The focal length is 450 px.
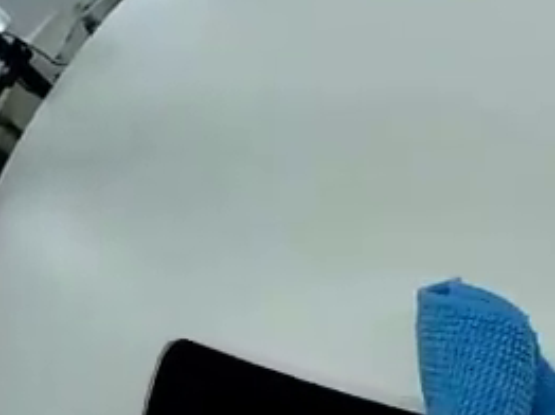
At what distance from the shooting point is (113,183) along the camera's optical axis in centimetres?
33.4

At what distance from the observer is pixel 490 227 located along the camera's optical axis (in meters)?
0.15

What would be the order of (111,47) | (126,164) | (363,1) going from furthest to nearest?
(111,47)
(126,164)
(363,1)

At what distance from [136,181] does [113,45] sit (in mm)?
379

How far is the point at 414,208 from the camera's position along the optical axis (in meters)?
0.17

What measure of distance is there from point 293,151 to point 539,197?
12.5 centimetres

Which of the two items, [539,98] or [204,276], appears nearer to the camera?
[539,98]

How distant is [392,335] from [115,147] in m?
0.30

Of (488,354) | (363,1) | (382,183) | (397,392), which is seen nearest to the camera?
(488,354)

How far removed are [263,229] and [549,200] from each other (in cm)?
12.8

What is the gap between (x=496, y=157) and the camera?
0.17 metres

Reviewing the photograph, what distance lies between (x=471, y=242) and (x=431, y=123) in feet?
0.21

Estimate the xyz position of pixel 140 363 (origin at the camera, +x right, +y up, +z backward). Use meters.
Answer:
(-0.078, -0.076, -0.221)

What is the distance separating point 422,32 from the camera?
0.764ft

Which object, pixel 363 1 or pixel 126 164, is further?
pixel 126 164

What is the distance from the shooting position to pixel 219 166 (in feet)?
0.86

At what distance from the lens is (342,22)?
28.0 centimetres

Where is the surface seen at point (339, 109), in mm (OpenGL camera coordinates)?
(30, 52, -230)

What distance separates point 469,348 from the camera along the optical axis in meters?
0.09

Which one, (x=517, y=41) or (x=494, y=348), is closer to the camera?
(x=494, y=348)

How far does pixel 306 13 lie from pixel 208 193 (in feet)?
0.51

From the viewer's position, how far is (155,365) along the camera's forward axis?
0.21 metres

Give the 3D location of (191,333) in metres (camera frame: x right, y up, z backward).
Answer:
(-0.044, -0.057, -0.208)
